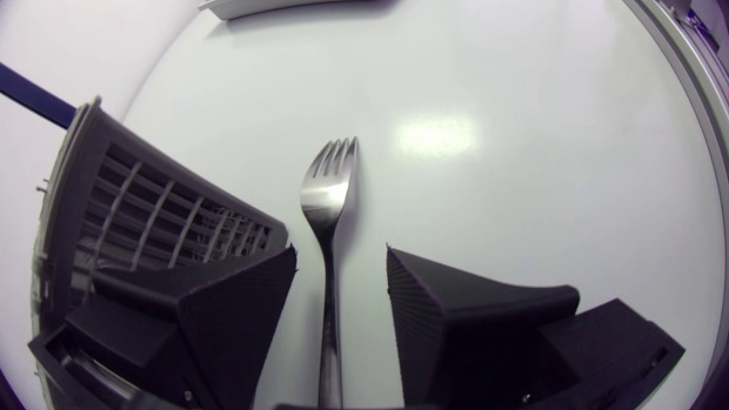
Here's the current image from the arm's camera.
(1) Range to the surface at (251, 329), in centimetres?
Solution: 6.9 cm.
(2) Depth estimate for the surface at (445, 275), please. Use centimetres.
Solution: 6.6 cm.
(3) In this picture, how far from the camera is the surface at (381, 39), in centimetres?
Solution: 17.9 cm.
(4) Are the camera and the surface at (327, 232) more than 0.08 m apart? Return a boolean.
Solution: True
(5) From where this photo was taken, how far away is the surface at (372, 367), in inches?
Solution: 4.3 in.
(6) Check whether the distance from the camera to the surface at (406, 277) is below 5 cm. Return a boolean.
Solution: False
